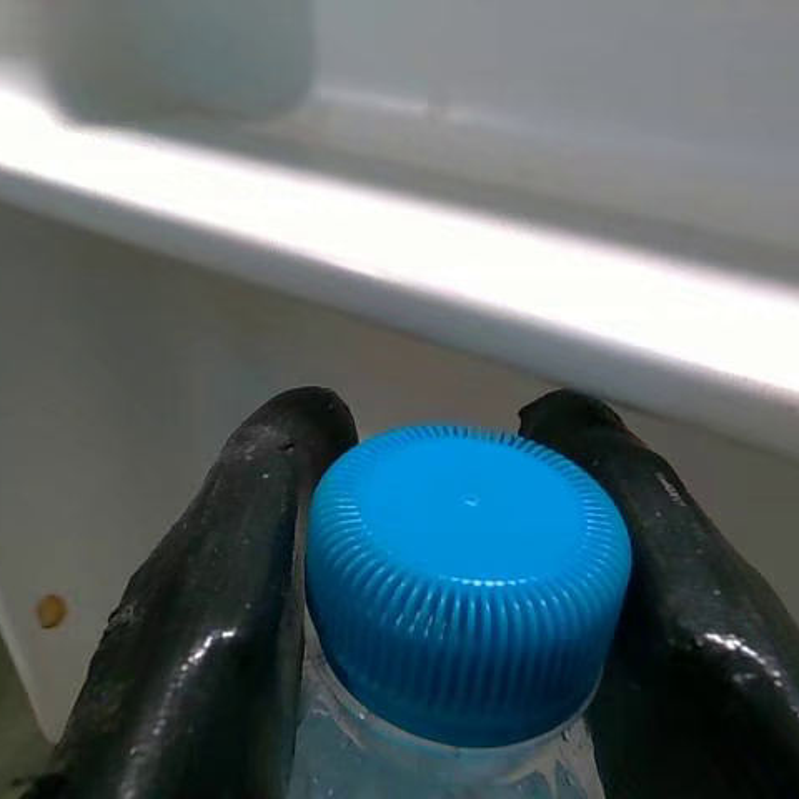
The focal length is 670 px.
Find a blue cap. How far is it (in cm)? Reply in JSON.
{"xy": [468, 556], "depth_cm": 6.1}
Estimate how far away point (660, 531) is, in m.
0.065
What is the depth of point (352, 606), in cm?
6.1
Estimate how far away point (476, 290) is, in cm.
7.4
